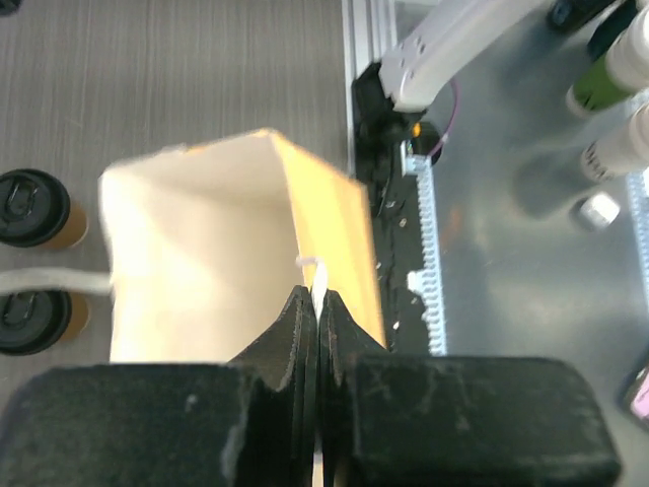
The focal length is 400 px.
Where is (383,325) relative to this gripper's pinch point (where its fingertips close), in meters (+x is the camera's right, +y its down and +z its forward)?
(0.084, 0.092, 0.403)

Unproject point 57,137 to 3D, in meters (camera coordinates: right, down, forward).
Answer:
(-0.371, -0.150, 0.545)

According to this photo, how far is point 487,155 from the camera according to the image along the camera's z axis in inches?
24.69

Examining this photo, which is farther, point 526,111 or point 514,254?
point 526,111

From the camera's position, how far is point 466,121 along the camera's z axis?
63.5 cm

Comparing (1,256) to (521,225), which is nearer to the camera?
(1,256)

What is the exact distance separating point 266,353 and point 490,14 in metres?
0.367

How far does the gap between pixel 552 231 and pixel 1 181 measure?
73.1 cm

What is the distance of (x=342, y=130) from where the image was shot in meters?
0.603

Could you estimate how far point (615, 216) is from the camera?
0.633 m

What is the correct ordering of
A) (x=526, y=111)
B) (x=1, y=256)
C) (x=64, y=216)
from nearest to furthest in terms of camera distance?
(x=64, y=216) → (x=1, y=256) → (x=526, y=111)

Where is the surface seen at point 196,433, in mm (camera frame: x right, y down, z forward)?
(-10, 15, 31)

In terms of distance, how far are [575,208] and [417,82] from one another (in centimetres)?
38.6

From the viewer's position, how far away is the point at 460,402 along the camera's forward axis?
32mm

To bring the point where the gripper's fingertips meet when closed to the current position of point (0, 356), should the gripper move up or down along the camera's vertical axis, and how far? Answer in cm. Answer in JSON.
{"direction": "down", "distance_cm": 11.8}

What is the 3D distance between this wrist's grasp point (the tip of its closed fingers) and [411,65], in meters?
0.345

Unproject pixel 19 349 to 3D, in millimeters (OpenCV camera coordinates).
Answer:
(-310, 105, 400)

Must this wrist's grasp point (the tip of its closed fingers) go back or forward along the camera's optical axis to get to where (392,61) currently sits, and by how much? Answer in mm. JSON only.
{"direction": "forward", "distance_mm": 286}

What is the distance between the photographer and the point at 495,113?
0.644 metres

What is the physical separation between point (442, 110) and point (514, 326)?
0.350m

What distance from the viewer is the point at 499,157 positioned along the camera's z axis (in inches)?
24.78

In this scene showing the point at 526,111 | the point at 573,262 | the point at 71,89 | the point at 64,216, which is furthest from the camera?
the point at 526,111

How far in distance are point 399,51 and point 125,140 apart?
38.9cm

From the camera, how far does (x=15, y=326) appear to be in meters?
0.401

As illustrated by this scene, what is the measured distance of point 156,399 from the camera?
1.27 inches

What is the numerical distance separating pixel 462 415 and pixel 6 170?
0.671 meters

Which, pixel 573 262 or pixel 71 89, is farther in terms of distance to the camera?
pixel 573 262
